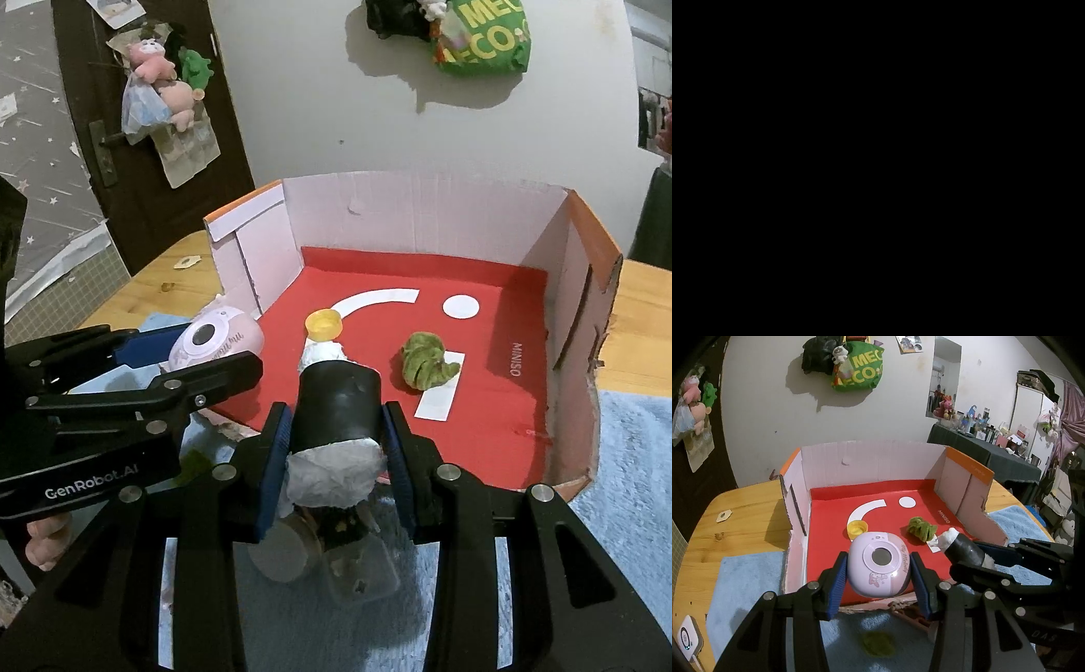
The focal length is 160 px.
**Question:** How far would I have to move to get from the spot at pixel 869,477 to the red-floored cardboard box at pixel 878,460 in a straight line?
Options: 1.4 in | 2.3 in
**Answer:** 1.4 in

**Question:** How far would I have to move to get from the spot at pixel 772,478 to the spot at pixel 770,573 in a straight line?
Options: 23.8 in | 51.8 in | 112.4 in
**Answer:** 51.8 in

**Question:** How far would I have to move to get from the spot at pixel 751,529 to the spot at pixel 846,570 in a straight line?
Options: 20.0 in | 13.9 in | 9.7 in | 28.7 in
**Answer:** 9.7 in

**Question:** How far would I have to move to get from the spot at pixel 800,439 to the spot at pixel 938,522 in a straight line?
Options: 47.3 in | 100.7 in | 22.2 in | 10.4 in
**Answer:** 47.3 in

**Question:** Please report the distance between the lens and the red-floored cardboard box at pixel 878,460.
Options: 10.7 in | 5.5 in | 20.7 in | 40.0 in
**Answer:** 10.7 in

